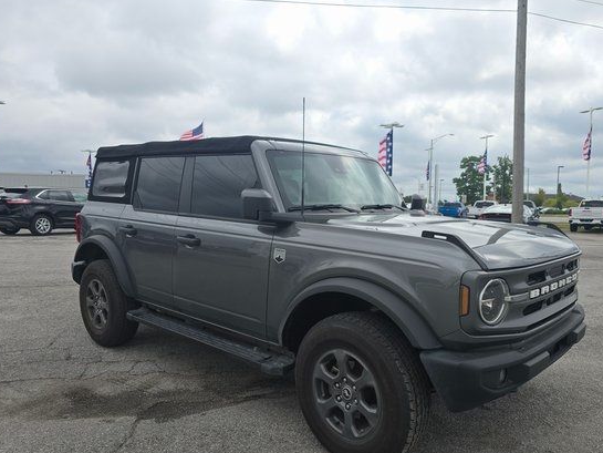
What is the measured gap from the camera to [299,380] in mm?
3115

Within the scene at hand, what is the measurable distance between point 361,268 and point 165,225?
6.83 feet

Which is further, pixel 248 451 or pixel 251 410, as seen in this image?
pixel 251 410

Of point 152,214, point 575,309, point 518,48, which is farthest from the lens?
point 518,48

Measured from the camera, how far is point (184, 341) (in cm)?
529

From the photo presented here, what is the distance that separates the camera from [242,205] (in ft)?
11.1

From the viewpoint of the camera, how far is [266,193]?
3.25 m

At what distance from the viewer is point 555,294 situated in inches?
123

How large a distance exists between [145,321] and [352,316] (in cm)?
224

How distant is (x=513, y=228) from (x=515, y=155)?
1143 cm

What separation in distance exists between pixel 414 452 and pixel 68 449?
2.09m

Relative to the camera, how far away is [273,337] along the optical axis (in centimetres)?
339

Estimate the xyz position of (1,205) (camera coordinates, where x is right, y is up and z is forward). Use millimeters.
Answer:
(-10300, 714, 17804)

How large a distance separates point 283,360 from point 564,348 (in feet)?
5.91

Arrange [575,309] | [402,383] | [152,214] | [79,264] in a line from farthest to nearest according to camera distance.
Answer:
[79,264], [152,214], [575,309], [402,383]

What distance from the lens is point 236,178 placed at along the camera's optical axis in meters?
3.83

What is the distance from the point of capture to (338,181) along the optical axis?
404 cm

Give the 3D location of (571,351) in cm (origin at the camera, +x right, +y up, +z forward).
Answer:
(270, -125, 490)

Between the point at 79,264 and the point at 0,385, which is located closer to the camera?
the point at 0,385

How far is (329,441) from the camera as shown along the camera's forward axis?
2935 millimetres

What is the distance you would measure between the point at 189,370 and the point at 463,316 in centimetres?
277

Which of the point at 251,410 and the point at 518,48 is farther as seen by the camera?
the point at 518,48

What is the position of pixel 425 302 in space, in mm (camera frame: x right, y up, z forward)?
(647, -399, 2599)
